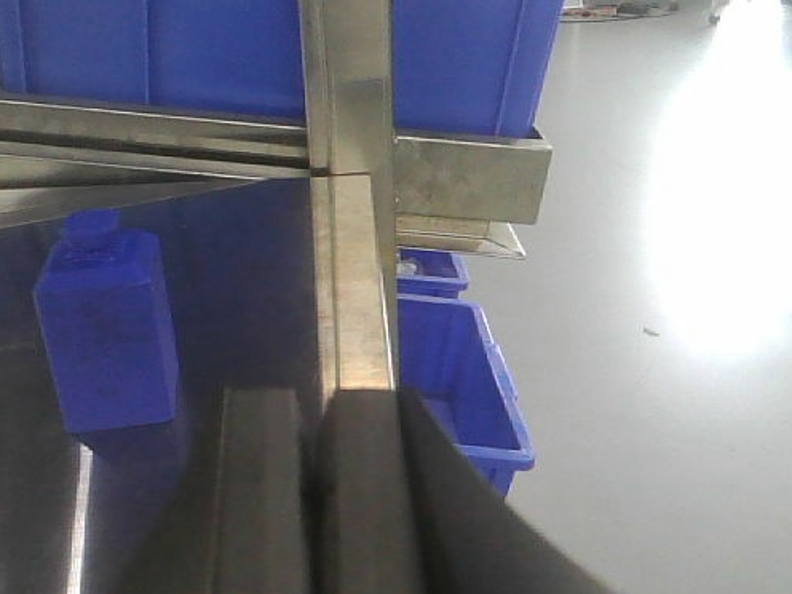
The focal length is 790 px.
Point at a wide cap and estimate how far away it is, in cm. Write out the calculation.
Position in the image: (93, 227)
Edge pixels: (64, 230), (117, 230)
Span in the image = 117 - 64 = 53 px
Real span ≈ 2.1 cm
Distance from the camera = focal length × real span / span in the image = 790 × 2.1 / 53 = 31.3 cm
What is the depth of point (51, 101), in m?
0.628
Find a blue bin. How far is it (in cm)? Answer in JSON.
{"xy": [462, 392], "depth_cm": 123.2}
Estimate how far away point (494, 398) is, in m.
1.080
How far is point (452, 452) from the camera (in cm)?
10.0
